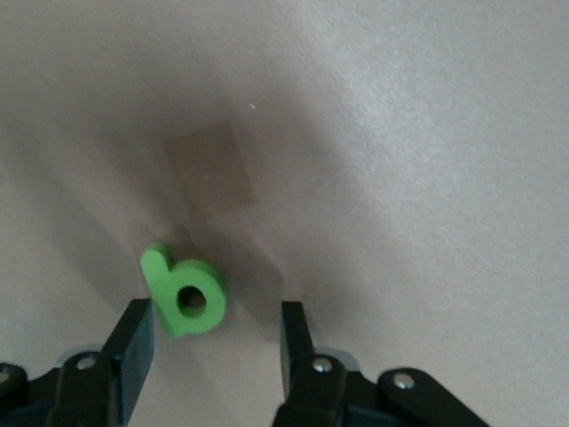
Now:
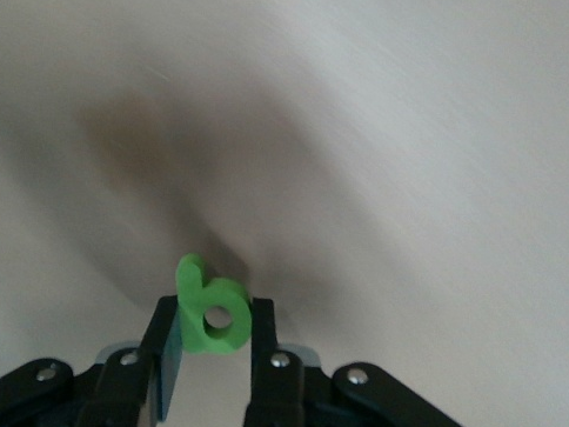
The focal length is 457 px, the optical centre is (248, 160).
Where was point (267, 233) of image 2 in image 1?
[345, 273]
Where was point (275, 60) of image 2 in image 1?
[372, 101]
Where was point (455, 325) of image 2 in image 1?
[528, 380]
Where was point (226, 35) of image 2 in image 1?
[324, 72]
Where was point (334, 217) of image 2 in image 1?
[415, 262]
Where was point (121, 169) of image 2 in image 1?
[203, 199]
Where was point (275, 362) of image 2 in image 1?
on the gripper
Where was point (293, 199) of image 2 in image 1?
[375, 241]
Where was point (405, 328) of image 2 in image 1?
[475, 379]
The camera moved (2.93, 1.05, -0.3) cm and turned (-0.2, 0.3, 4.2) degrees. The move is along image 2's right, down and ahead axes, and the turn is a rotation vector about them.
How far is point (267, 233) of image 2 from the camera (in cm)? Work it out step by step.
Match in image 1: (345, 273)
Lens distortion: small
Corrected for the turn = (345, 273) rotated by (0.2, -0.3, -4.2) degrees = (350, 264)
Disparity in x = 350 − 267 = 83 px
Pixels from centre = 350 − 248 = 102 px
Depth = (focal length × move right − pixels from centre × move ahead) / disparity = (457 × 2.93 − 102 × (-0.3)) / 83 = (1339.01 − (-30.6)) / 83 = 1369.61 / 83 = 16.5 cm
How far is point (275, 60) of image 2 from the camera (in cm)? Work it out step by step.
Match in image 1: (372, 101)
Lens distortion: small
Corrected for the turn = (372, 101) rotated by (0.2, -0.3, -4.2) degrees = (365, 91)
Disparity in x = 365 − 275 = 90 px
Pixels from centre = 365 − 248 = 117 px
Depth = (focal length × move right − pixels from centre × move ahead) / disparity = (457 × 2.93 − 117 × (-0.3)) / 90 = (1339.01 − (-35.1)) / 90 = 1374.11 / 90 = 15.3 cm
